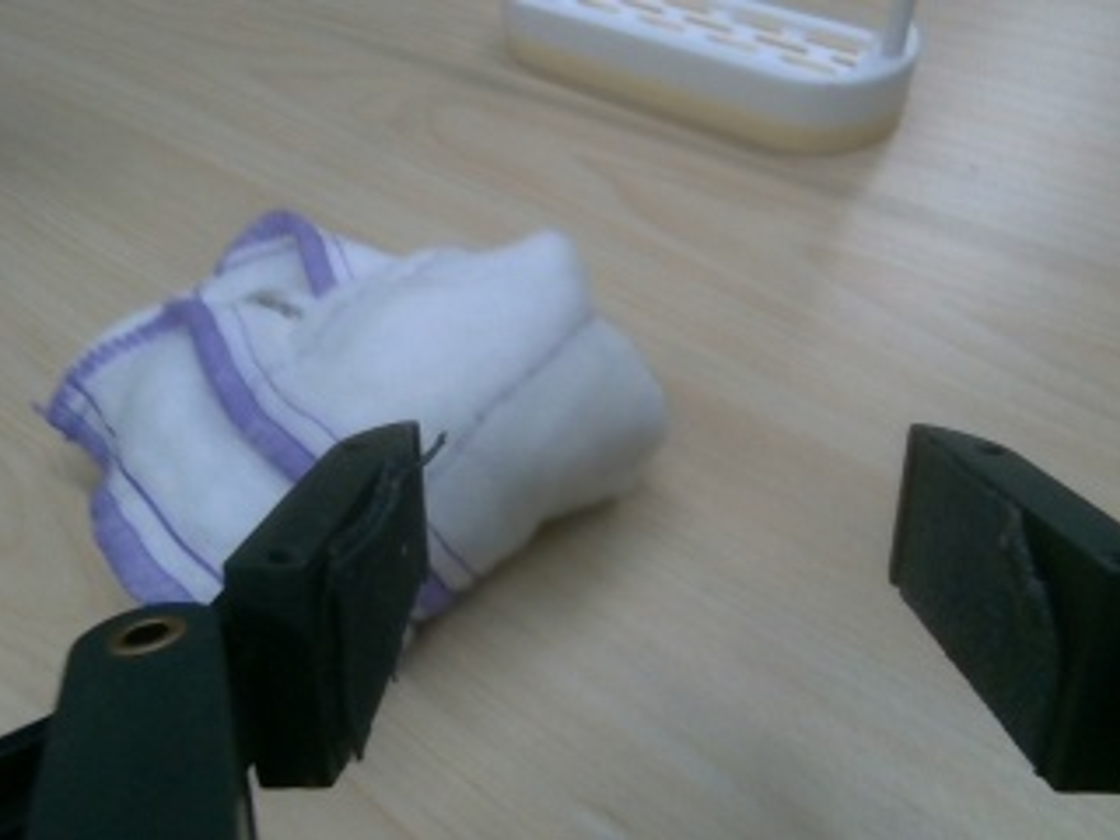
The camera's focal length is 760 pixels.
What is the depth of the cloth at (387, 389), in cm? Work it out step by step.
Actual span ≈ 10.7 cm
Edge pixels: (114, 569), (579, 264)
Span in the image = √((579 - 114)² + (569 - 264)²) = 556 px
Distance from the camera = focal length · actual span / span in the image = 760 · 10.7 / 556 = 14.6 cm
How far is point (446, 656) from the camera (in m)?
0.15
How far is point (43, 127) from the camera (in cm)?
29.6
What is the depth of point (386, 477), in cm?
8.6
